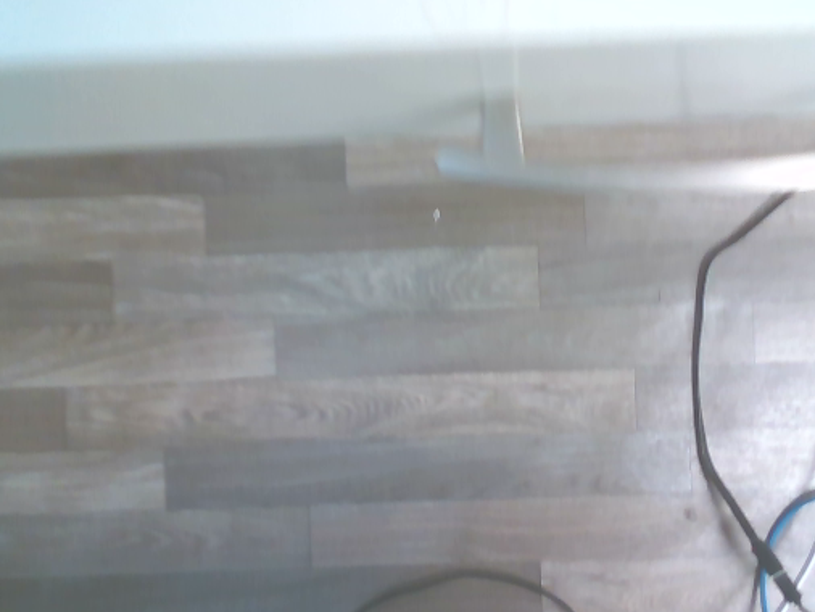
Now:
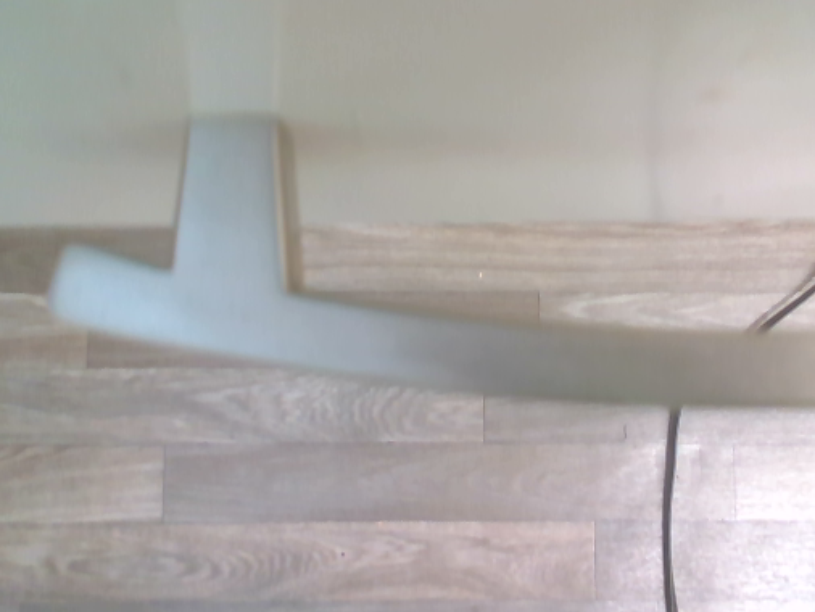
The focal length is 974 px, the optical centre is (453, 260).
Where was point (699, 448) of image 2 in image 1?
[723, 306]
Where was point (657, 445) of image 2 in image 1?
[687, 304]
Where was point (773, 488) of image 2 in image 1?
[786, 336]
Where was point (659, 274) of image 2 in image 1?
[687, 158]
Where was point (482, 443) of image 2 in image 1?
[538, 307]
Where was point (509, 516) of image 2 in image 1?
[563, 366]
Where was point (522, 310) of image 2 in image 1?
[569, 194]
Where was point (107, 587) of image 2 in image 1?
[235, 431]
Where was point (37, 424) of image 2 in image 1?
[169, 302]
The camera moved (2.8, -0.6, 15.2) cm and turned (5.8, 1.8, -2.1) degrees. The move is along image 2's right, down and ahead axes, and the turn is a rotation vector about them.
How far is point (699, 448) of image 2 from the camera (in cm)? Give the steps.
Match in image 1: (723, 306)
Lens distortion: small
Corrected for the turn = (723, 306) rotated by (-5.8, -1.8, 2.1) degrees = (689, 414)
Disparity in y = 414 - 448 = -34 px
Pixels from centre = 414 - 260 = 154 px
Depth = (focal length * move down - pixels from centre * move ahead) / disparity = (974 * (-0.6) - 154 * 15.2) / (-34) = (-584.4 - 2340.8) / (-34) = -2925.2 / (-34) = 86.0 cm
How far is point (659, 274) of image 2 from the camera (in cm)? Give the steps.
Match in image 1: (687, 158)
Lens distortion: small
Corrected for the turn = (687, 158) rotated by (-5.8, -1.8, 2.1) degrees = (656, 265)
Disparity in y = 265 - 274 = -9 px, too small to triangulate
Depth ~ 89.2 cm
